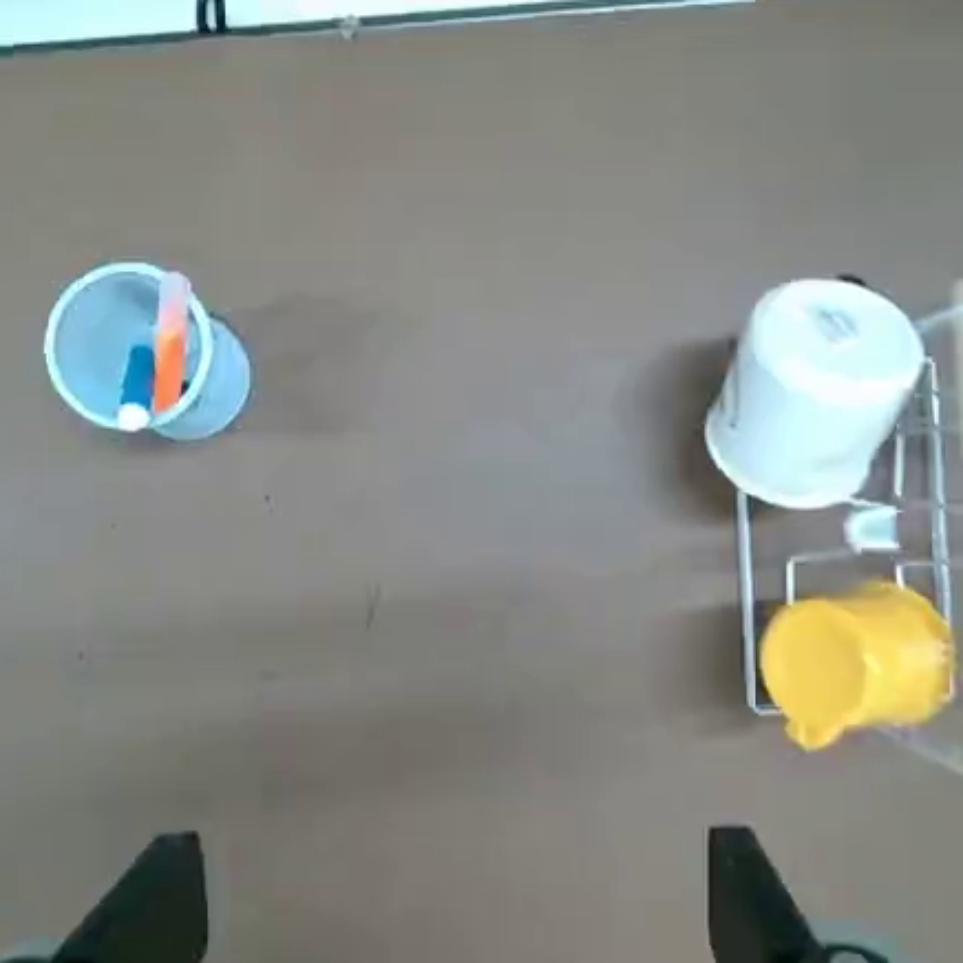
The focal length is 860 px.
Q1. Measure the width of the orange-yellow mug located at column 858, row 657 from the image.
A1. 6.6 centimetres

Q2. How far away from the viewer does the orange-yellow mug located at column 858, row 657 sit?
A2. 41.0 centimetres

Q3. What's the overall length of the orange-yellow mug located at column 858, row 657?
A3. 9.8 centimetres

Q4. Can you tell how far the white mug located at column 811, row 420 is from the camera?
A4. 41.8 centimetres

